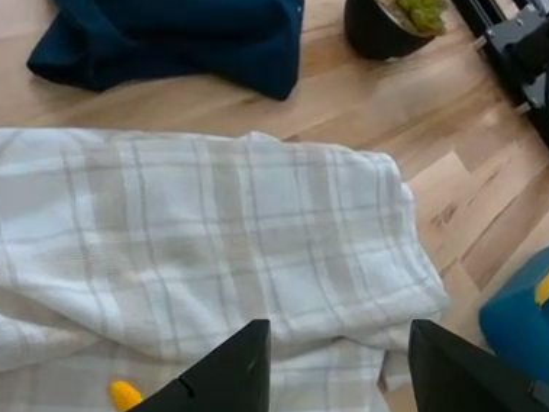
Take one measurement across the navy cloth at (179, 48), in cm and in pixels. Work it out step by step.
True span: about 20.5 cm
Edges: (35, 48), (299, 48)
Span in the image = 299 - 35 = 264 px
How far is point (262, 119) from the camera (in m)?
0.392
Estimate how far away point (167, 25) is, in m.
0.327
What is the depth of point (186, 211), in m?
0.295
